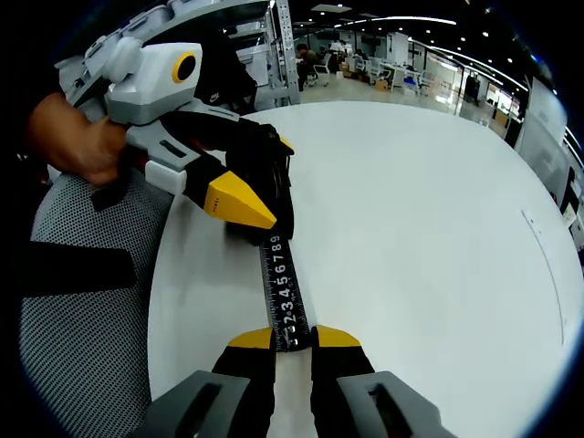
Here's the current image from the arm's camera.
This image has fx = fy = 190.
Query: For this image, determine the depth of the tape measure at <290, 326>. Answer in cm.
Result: 10.8 centimetres
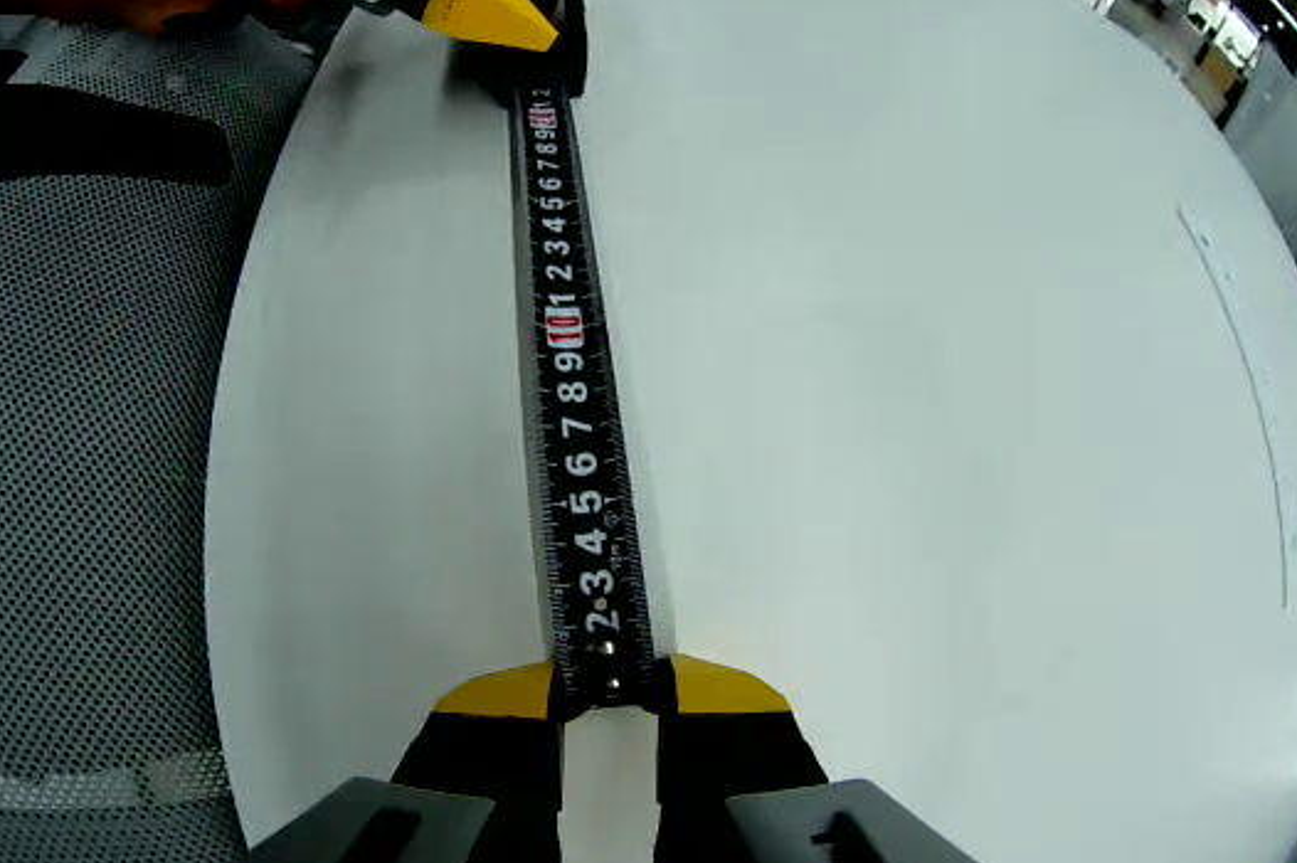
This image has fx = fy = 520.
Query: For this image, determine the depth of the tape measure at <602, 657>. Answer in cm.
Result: 10.8 centimetres
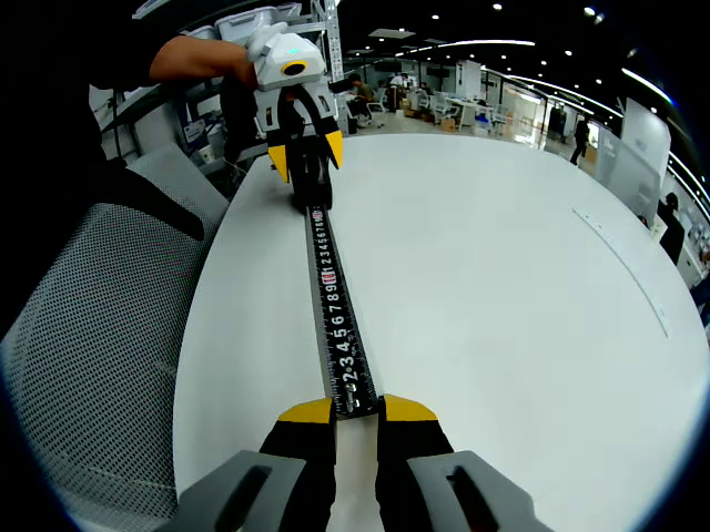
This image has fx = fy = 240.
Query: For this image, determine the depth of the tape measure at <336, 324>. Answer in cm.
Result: 15.4 centimetres
